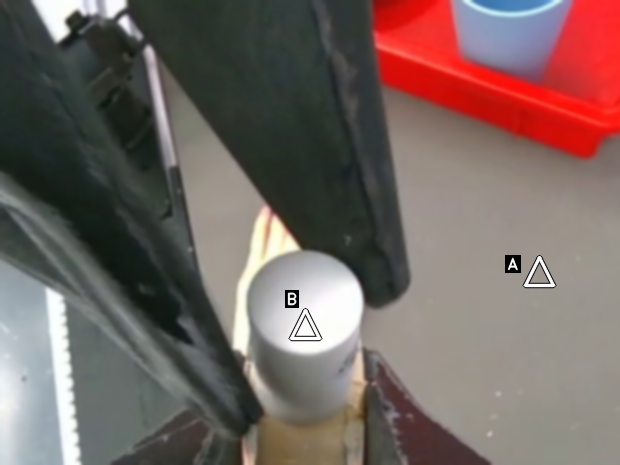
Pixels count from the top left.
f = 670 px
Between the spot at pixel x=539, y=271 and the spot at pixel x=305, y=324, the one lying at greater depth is the spot at pixel x=539, y=271.
